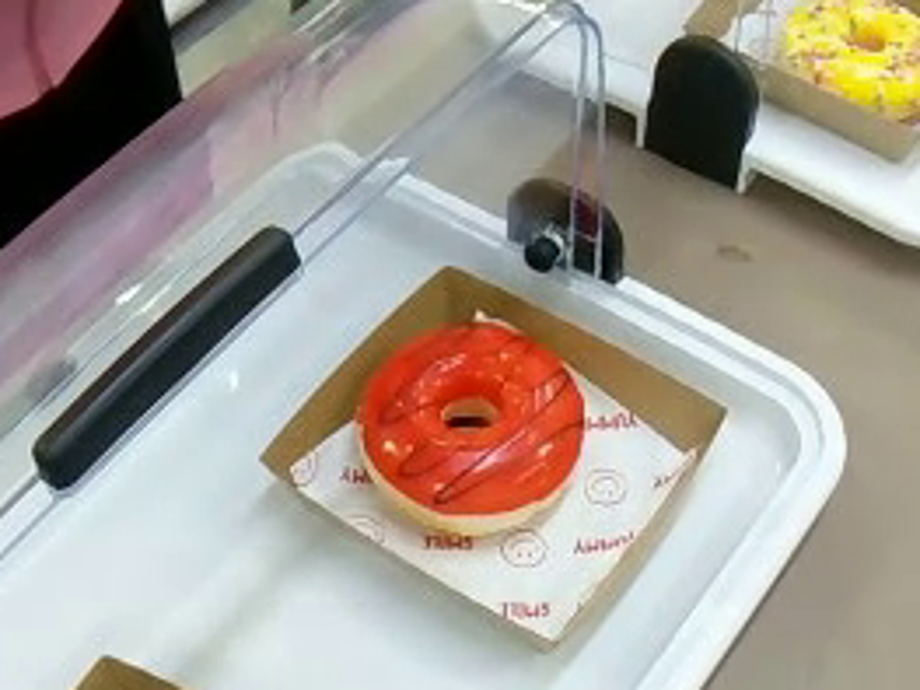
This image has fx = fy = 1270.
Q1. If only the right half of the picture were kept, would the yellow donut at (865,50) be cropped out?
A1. No

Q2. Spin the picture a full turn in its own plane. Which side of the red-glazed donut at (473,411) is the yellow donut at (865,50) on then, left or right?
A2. Right

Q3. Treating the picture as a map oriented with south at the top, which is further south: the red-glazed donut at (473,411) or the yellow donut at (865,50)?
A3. The yellow donut

